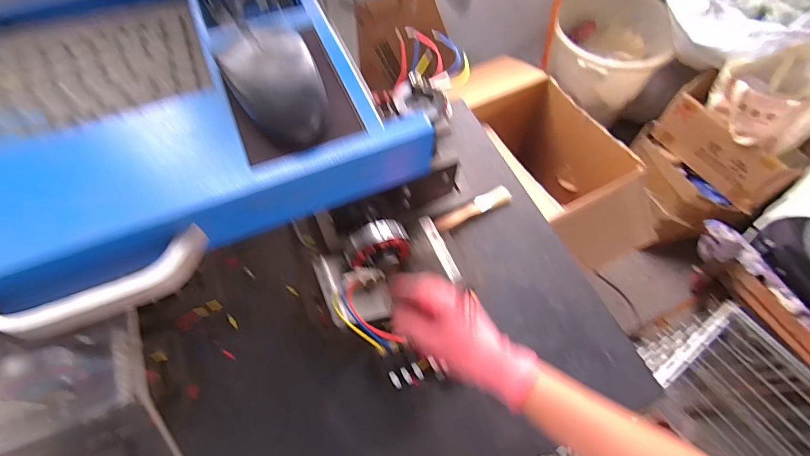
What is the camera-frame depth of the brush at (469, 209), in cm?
67.1
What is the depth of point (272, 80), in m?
0.261
